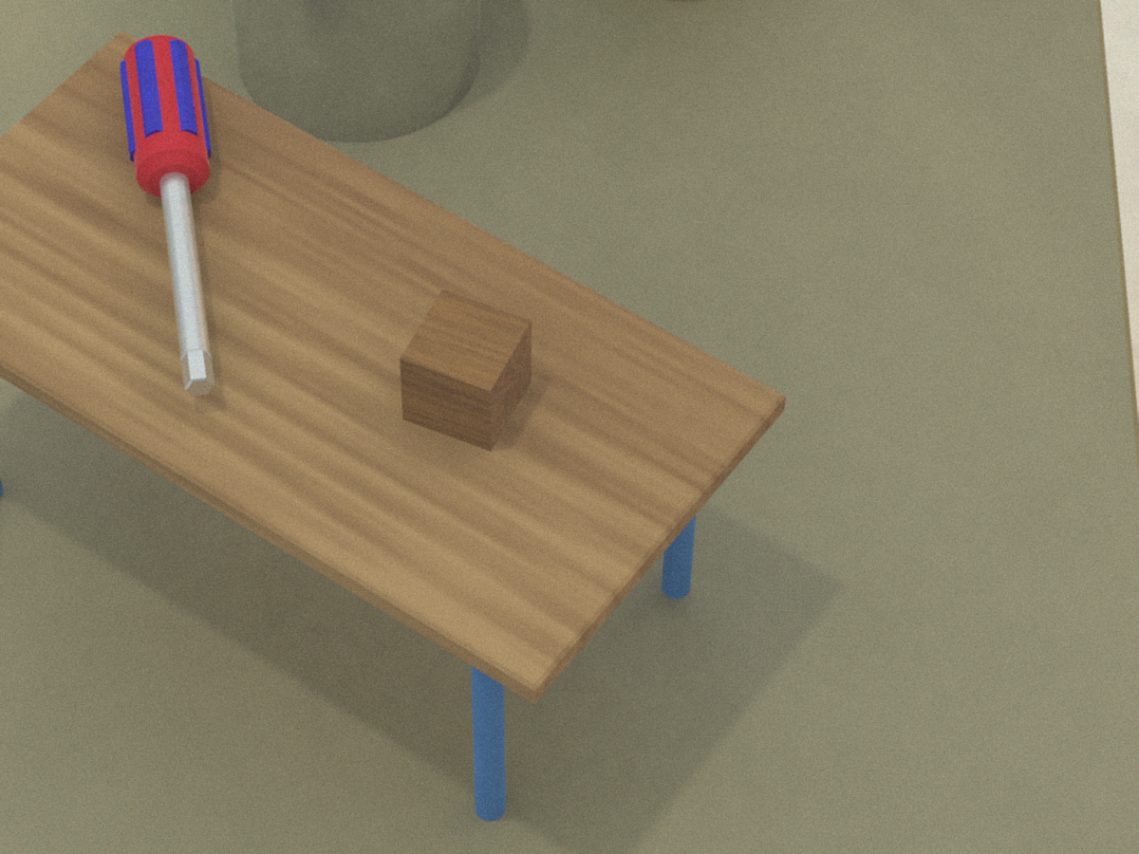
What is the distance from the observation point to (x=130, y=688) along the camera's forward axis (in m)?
0.868

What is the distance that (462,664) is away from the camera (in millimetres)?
874

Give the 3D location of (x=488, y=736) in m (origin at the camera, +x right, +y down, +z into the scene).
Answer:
(-0.021, 0.082, 0.808)

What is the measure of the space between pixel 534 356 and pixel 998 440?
0.176 metres

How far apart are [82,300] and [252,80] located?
0.189 m

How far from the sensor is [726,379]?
815 millimetres

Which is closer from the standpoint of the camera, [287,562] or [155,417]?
[155,417]

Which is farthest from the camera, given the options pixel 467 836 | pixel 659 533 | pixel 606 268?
pixel 606 268

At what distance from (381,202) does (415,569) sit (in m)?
0.125

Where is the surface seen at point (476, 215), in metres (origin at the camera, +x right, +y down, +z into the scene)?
(-0.029, -0.067, 0.977)

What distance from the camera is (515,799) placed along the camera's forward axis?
847mm

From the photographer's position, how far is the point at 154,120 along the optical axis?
2.758 feet

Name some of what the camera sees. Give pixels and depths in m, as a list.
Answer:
- block [466, 369]: 0.784 m

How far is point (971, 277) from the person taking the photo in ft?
3.163

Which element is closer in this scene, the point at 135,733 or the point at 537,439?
the point at 537,439

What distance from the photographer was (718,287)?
96.0 cm

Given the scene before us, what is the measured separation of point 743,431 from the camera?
0.805m

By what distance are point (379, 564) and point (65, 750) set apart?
0.435 feet
